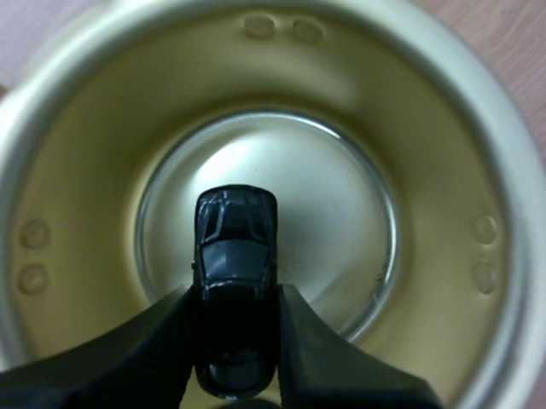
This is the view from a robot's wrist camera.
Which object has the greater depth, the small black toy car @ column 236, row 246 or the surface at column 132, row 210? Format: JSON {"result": "surface at column 132, row 210"}
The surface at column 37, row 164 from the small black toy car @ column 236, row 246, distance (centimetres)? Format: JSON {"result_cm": 6.9}
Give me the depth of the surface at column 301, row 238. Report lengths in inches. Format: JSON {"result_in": 6.1}
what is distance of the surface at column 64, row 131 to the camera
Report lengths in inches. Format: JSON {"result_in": 4.3}
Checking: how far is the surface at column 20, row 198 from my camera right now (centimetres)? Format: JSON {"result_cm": 10.2}
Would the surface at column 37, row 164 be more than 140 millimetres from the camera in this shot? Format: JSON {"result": false}
